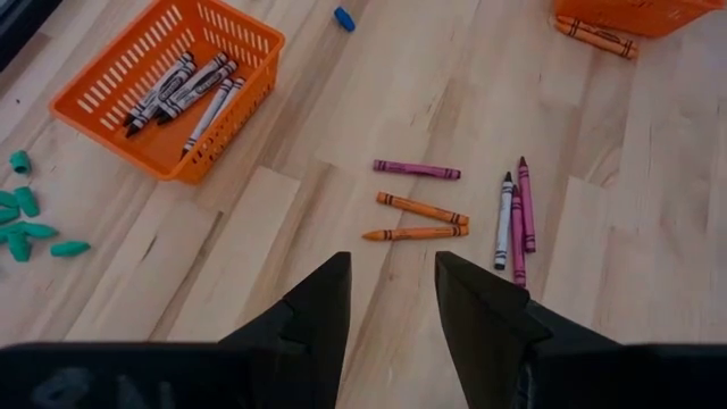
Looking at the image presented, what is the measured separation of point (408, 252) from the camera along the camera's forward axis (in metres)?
0.315

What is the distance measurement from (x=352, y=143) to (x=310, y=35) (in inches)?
5.02

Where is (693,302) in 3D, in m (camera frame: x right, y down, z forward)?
(0.291, 0.084, 0.324)

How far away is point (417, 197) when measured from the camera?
33.1 cm

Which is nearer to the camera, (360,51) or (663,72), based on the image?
(360,51)

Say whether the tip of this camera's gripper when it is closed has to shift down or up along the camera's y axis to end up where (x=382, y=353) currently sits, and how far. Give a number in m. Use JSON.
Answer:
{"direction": "down", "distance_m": 0.096}

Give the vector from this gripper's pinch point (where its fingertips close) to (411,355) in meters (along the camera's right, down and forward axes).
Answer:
(0.026, 0.098, 0.182)

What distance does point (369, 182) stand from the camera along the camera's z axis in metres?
0.331

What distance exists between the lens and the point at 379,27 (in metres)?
0.383

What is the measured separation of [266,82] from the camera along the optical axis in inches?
12.78

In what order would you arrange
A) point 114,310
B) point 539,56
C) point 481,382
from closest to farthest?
point 481,382 < point 114,310 < point 539,56

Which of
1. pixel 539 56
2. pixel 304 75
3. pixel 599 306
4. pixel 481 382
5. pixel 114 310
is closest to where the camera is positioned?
pixel 481 382

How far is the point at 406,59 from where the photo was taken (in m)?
0.373

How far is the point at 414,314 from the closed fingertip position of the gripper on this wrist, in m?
0.205

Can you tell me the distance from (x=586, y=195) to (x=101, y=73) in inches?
17.01

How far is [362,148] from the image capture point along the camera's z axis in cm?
34.1

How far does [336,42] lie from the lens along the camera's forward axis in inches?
14.65

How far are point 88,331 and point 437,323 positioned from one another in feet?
0.890

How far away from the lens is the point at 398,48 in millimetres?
377

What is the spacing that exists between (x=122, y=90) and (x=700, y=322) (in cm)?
53.7

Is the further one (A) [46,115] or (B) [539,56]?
(B) [539,56]

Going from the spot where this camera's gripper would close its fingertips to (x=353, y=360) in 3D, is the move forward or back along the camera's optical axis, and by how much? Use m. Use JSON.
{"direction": "forward", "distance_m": 0.177}

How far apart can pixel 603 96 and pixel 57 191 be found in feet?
1.716

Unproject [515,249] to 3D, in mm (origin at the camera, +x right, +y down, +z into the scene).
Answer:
(130, 36, 320)

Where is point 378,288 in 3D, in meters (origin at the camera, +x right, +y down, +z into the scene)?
(0.010, 0.066, 0.305)

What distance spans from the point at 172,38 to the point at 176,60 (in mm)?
20

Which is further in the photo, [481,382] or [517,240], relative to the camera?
[517,240]
